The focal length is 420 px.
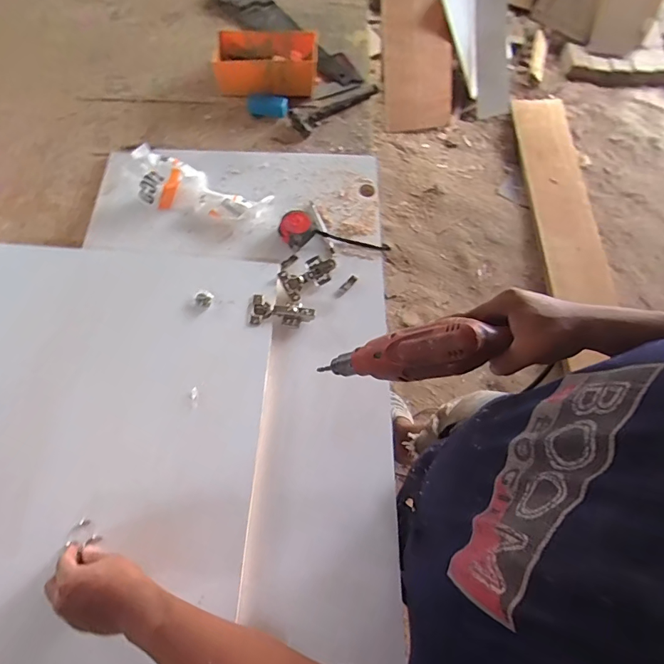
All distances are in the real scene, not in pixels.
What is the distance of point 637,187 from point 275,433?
8.135 feet

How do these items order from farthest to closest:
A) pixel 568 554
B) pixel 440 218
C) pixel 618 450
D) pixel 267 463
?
pixel 440 218, pixel 267 463, pixel 618 450, pixel 568 554

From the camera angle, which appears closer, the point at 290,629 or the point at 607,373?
the point at 607,373

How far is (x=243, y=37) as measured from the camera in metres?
1.044

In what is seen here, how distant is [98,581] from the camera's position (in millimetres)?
458

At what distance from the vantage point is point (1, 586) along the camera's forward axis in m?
0.524

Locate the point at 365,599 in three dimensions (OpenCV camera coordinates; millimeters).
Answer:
(42, 356, 553)

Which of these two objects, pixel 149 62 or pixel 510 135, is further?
pixel 510 135

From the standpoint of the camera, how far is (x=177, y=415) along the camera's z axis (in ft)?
2.104

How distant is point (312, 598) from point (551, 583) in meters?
0.398

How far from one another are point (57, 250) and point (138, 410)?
37.1 centimetres

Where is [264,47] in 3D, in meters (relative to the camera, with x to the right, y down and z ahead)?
(-0.172, -0.701, 1.059)

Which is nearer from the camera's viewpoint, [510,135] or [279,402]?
[279,402]

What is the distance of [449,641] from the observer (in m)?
0.297

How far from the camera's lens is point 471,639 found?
279 mm

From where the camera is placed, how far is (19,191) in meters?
0.882

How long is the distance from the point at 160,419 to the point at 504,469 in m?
0.488

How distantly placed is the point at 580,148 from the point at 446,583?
102.72 inches

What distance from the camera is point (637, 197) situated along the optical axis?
7.499 ft

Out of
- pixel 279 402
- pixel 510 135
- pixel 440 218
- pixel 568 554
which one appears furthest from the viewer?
pixel 510 135

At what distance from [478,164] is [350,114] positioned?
4.717 ft

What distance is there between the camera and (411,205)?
6.889 ft

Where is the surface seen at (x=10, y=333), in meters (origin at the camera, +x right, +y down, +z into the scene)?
(-0.538, 0.003, 0.663)
